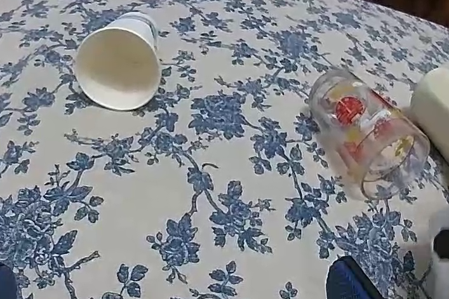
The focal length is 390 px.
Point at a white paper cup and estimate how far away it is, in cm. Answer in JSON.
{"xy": [118, 70], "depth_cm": 30.3}
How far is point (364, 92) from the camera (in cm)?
28.1
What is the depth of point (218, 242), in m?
0.234
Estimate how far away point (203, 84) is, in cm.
36.2
